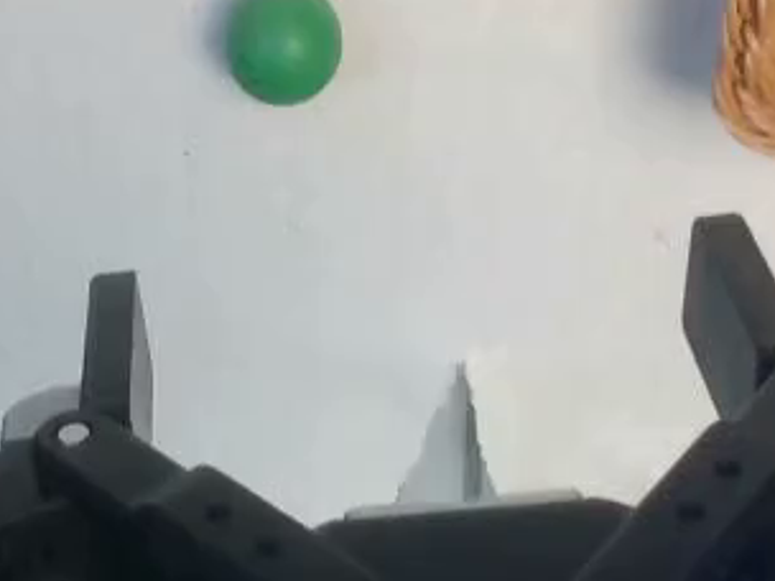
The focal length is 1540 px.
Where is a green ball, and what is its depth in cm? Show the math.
Position in the image: (281, 26)
Edge pixels: (228, 40), (340, 40)
Span in the image = 340 − 228 = 112 px
Actual span ≈ 4.0 cm
Distance = focal length × actual span / span in the image = 1540 × 4.0 / 112 = 55.0 cm
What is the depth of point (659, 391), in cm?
71.2
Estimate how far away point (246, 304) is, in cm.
67.9
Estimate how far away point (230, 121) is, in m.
0.613
